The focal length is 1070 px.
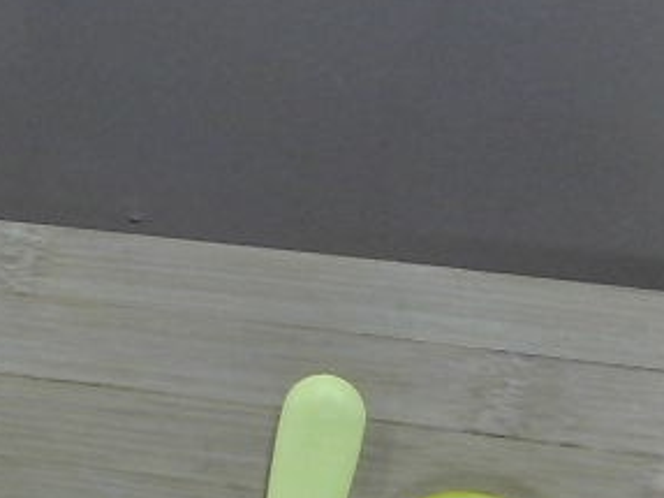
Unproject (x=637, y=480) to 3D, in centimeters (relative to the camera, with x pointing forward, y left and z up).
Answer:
(29.4, -7.8, -6.0)

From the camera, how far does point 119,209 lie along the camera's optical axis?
1.002 feet

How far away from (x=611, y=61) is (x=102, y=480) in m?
0.183

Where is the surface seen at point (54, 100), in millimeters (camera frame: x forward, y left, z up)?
(305, 81, 43)

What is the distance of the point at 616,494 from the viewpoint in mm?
293

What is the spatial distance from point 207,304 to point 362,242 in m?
0.048

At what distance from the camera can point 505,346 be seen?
293mm

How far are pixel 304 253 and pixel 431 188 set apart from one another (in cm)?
4.3

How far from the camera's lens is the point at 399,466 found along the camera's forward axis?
292 mm

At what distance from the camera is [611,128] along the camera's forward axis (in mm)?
311

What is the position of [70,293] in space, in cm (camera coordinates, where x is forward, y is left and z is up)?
(29.1, 7.2, -1.2)

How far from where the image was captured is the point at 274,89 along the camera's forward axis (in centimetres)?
30.8

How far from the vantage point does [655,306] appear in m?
0.294

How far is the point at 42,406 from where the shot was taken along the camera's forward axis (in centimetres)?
29.0

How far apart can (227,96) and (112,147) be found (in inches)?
1.45

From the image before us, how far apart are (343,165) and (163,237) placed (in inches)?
2.20

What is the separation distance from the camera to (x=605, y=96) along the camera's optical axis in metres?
0.311

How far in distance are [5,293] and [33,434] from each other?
40mm
